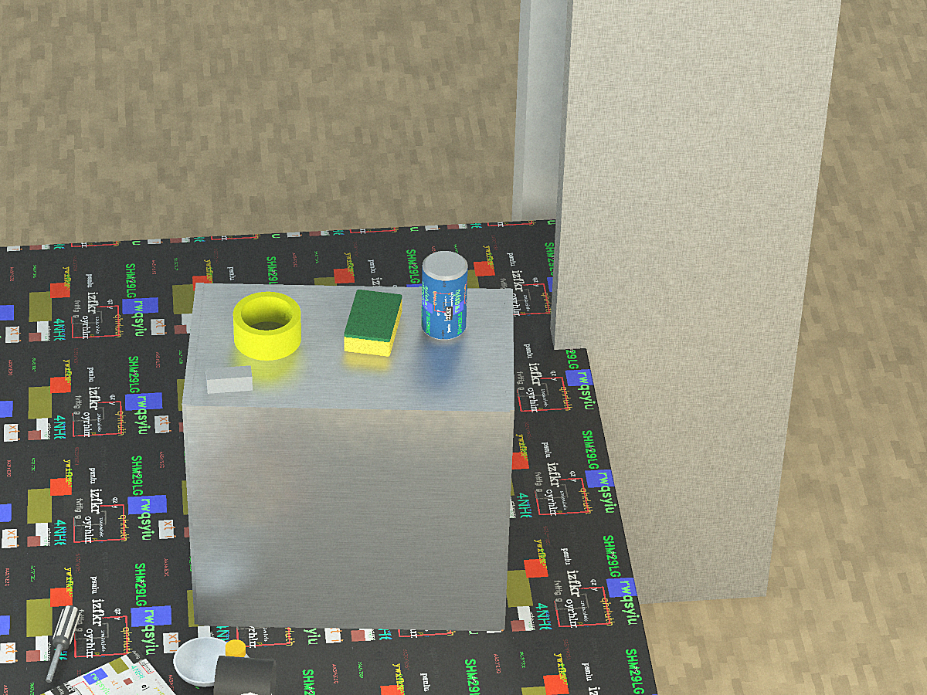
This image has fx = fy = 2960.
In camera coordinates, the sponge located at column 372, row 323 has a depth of 4.32 metres.
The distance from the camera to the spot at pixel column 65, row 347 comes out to 5.00 metres.
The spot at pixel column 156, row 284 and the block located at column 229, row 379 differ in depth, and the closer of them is the block located at column 229, row 379.
